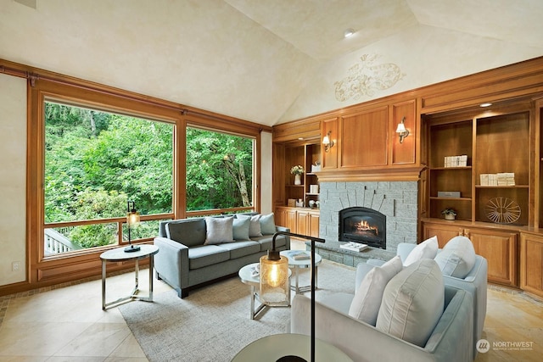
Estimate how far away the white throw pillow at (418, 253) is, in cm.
206.6
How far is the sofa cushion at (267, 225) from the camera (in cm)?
442.6
